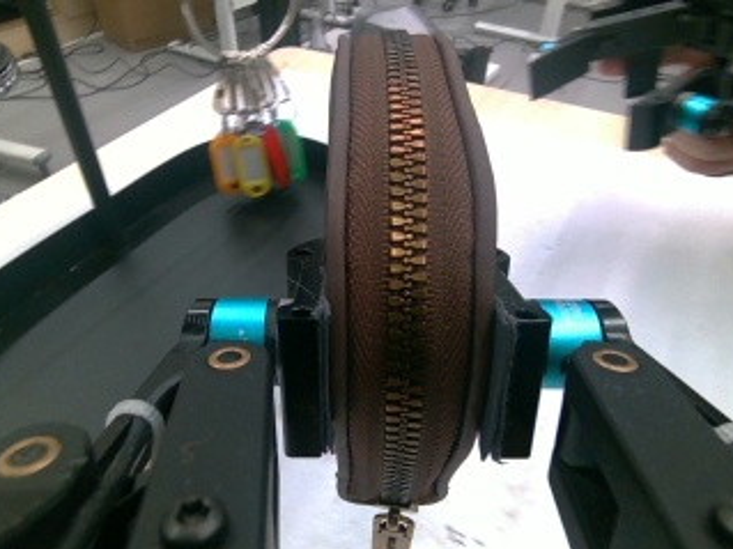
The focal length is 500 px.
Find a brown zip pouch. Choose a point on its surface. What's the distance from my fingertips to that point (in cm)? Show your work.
Where the fingertips would meet: pixel (392, 308), depth ~ 11.4 cm
Brown zip pouch: pixel (407, 180), depth ~ 8.1 cm
Forward = object depth - fingertip depth = 8.1 - 11.4 = -3.3 cm
Right of the fingertips ~ 0.0 cm
Down from the fingertips ~ -2.3 cm
Total distance = sqrt(forward**2 + right**2 + down**2) = sqrt((-3.3)**2 + 0.0**2 + (-2.3)**2) = 4.0 cm
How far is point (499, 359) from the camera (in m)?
0.081
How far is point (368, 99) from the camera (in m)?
0.088
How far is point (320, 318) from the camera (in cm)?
8.1
